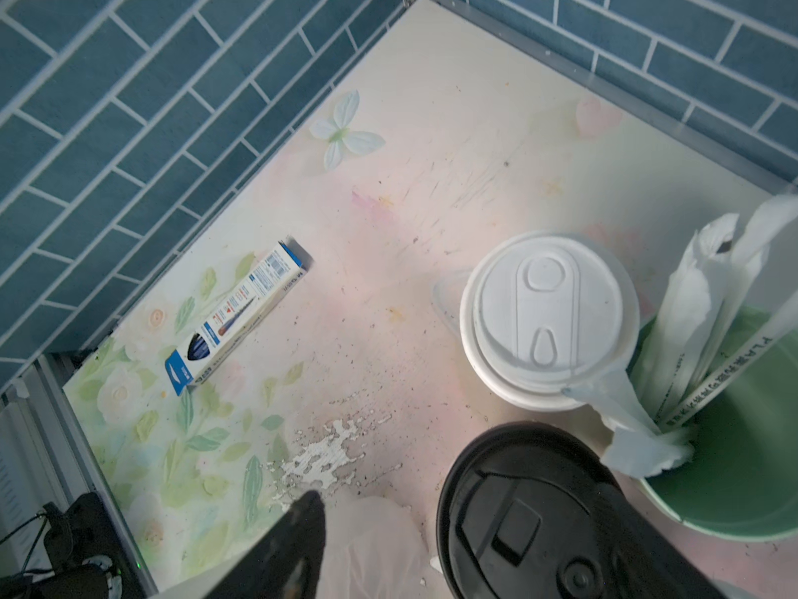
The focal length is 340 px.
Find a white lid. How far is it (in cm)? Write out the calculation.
Pixel: (549, 306)
Opposite edges: (510, 244), (582, 377)
Apparent span = √((582 − 510)² + (377 − 244)²) = 151 px
Physical span ≈ 7.1 cm
Distance = focal length × physical span / apparent span = 340 × 7.1 / 151 = 16.0 cm
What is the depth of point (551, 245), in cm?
17.3
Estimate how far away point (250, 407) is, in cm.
38.6
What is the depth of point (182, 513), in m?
0.372
